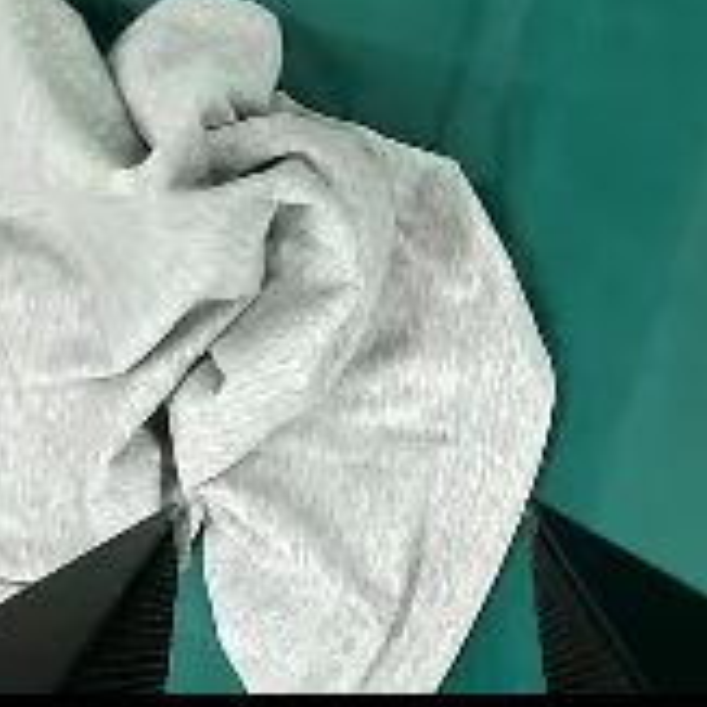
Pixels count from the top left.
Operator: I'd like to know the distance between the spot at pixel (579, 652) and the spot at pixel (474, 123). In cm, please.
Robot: 26.6
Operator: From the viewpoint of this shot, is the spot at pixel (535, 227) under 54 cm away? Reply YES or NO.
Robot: YES
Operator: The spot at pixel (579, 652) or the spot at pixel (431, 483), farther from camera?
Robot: spot at pixel (431, 483)
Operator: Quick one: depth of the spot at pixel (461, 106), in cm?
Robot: 38.7
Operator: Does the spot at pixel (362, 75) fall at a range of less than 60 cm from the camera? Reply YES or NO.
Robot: YES
